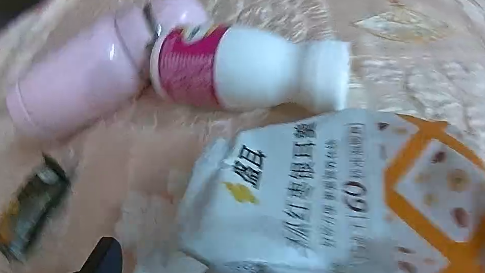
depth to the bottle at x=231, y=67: 15 centimeters
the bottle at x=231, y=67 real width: 4 centimeters
